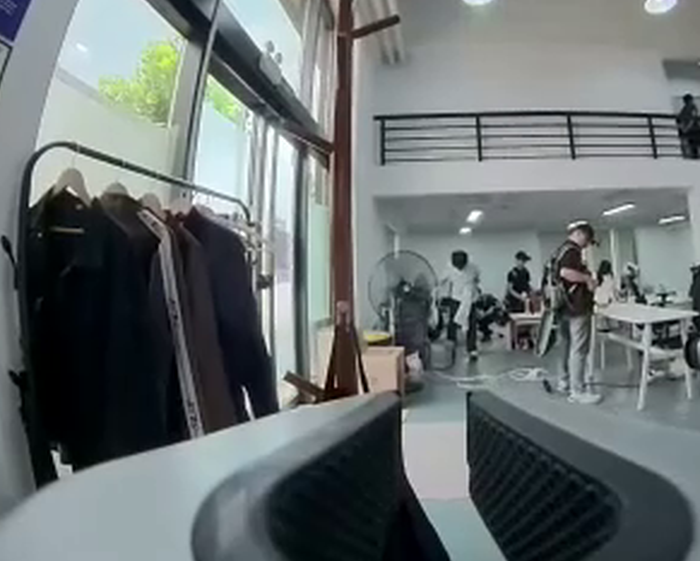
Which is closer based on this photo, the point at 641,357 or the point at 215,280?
the point at 215,280

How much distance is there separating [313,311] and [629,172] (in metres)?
4.746

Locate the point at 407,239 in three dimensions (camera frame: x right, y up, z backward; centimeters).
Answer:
(88.0, 62.5, -553.4)

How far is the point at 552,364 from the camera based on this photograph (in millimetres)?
3421

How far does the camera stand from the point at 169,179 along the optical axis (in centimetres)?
117.6

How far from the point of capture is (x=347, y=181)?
54.4 centimetres

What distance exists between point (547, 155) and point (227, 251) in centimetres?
486.1

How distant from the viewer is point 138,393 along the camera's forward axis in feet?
2.645

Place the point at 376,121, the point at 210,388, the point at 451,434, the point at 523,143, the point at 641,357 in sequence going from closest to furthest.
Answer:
the point at 210,388 < the point at 451,434 < the point at 641,357 < the point at 523,143 < the point at 376,121

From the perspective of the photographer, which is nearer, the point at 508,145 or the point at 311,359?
the point at 311,359

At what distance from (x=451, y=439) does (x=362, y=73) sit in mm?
4401

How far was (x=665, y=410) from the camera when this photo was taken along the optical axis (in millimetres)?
2052

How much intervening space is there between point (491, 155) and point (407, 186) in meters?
1.319

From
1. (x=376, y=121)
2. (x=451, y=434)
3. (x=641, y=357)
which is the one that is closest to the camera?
(x=451, y=434)

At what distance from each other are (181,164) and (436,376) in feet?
10.673

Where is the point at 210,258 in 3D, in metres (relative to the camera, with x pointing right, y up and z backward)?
(-0.443, 0.061, -1.159)

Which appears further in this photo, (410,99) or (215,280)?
(410,99)

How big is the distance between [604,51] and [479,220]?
11.273ft

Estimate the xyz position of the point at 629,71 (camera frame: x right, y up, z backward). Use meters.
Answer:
(4.195, 3.155, -3.901)

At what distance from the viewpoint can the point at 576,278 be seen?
2639mm

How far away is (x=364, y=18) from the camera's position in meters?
4.162

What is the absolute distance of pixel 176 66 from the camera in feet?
5.419

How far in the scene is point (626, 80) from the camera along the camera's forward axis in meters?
3.934
